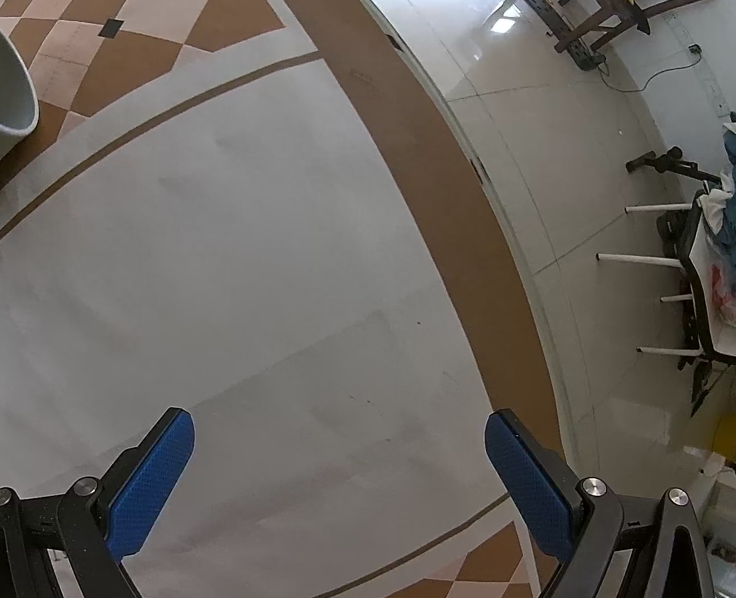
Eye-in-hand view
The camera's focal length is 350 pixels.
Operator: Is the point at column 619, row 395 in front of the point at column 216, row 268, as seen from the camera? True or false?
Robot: False
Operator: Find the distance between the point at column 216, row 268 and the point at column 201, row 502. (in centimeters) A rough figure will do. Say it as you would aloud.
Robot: Nine centimetres
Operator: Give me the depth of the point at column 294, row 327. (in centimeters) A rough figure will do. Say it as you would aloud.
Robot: Twelve centimetres
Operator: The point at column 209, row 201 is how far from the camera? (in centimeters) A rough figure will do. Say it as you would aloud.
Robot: Eleven centimetres
